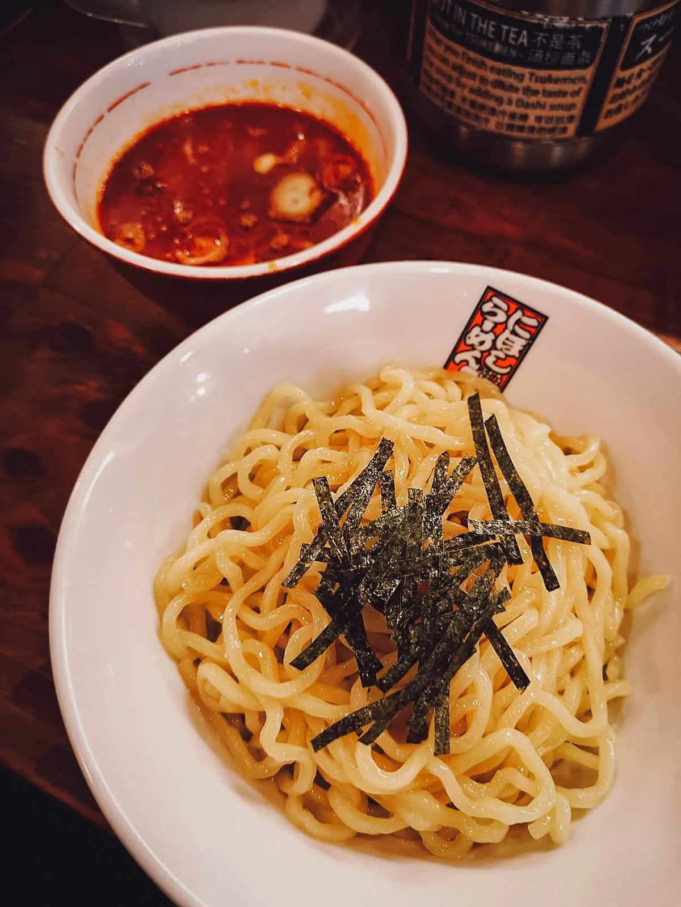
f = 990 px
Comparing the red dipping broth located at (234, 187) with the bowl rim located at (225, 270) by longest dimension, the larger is the bowl rim.
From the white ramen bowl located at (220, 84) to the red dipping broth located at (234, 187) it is 5 cm.
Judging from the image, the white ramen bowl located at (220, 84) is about 14 cm long.
